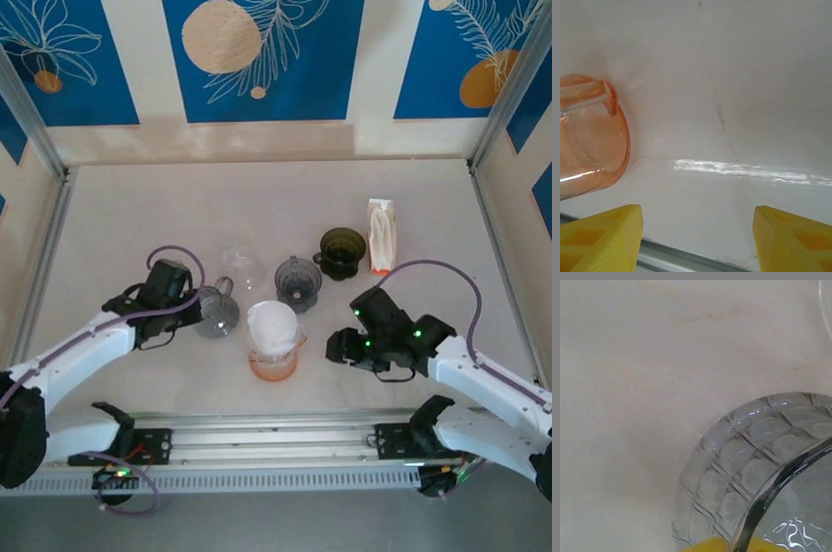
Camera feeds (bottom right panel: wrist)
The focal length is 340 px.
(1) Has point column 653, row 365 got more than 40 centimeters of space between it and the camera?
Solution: no
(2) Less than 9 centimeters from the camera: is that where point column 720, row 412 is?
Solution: no
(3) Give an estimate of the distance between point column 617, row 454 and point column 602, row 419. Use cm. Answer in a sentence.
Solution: Taking depth into account, point column 617, row 454 and point column 602, row 419 are 1.7 centimeters apart.
